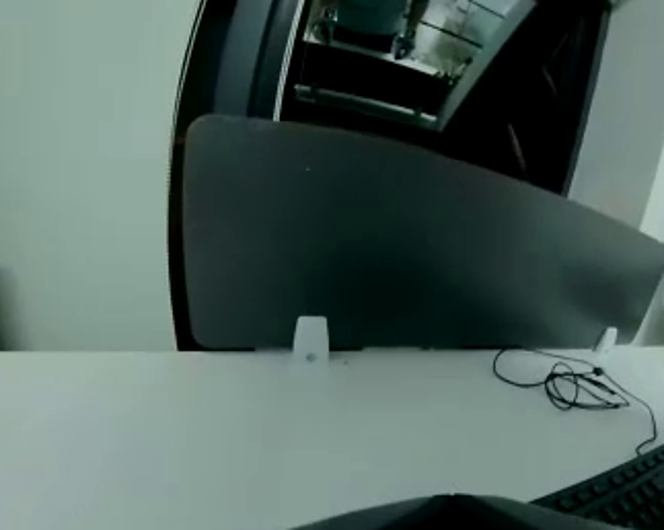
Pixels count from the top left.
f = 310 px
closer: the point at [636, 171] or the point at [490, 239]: The point at [490, 239]
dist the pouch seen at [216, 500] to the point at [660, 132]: Pouch not found
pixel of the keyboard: [656, 489]
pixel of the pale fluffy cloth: Can't see any pale fluffy cloth
